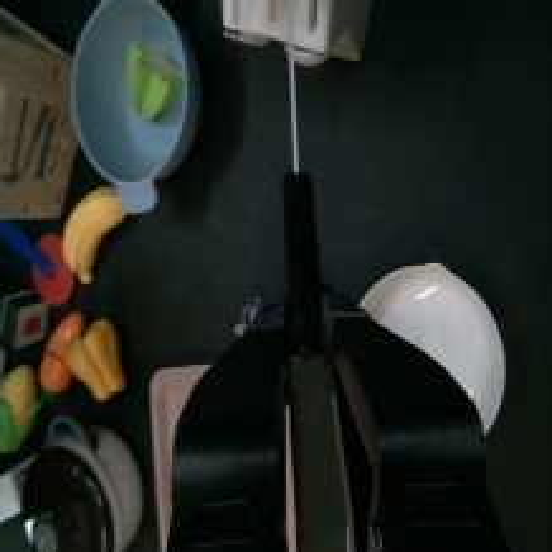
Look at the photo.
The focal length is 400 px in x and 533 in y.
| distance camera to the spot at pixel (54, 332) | 42.8 centimetres. |
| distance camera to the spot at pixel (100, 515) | 38.1 centimetres. |
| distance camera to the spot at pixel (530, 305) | 29.3 centimetres. |
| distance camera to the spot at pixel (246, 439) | 7.4 centimetres. |
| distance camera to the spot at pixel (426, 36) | 29.9 centimetres. |
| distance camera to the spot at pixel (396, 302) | 31.6 centimetres. |
